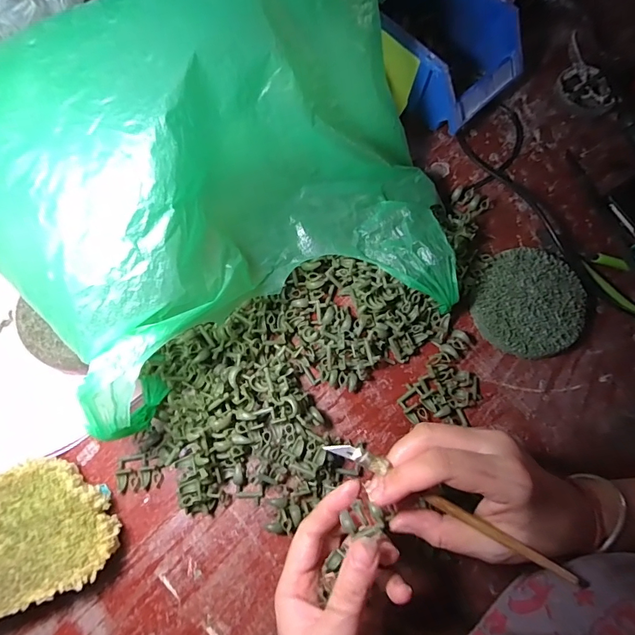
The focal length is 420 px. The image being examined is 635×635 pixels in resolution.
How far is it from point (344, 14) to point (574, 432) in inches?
15.36

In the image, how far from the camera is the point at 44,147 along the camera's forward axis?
0.226 m

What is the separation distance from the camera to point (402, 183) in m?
0.397

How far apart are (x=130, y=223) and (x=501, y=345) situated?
328 mm

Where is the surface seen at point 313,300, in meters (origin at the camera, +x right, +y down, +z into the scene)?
(-0.004, -0.016, 0.388)

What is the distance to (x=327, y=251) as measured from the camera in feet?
1.167

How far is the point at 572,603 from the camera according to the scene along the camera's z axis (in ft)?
0.780

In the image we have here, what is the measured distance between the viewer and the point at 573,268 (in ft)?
1.340

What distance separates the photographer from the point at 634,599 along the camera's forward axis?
22.7cm

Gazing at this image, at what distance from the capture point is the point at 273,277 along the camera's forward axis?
0.344 metres

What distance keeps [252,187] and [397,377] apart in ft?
0.683

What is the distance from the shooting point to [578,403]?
38.6 cm

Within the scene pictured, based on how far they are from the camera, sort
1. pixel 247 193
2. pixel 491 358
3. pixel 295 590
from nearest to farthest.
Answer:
pixel 295 590, pixel 247 193, pixel 491 358

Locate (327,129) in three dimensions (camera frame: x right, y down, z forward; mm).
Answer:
(8, -139, 308)

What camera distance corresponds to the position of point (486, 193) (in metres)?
0.451

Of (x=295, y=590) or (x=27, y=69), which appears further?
(x=295, y=590)

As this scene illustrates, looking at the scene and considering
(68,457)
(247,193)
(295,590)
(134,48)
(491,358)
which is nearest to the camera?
(134,48)

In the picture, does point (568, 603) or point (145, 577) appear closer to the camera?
point (568, 603)

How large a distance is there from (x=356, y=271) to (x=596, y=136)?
0.342 metres

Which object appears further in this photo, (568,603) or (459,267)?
(459,267)

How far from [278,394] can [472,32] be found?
44.7cm

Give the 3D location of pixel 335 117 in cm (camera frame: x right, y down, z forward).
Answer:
(1.4, -15.5, 32.3)

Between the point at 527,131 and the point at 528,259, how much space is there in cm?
18.1
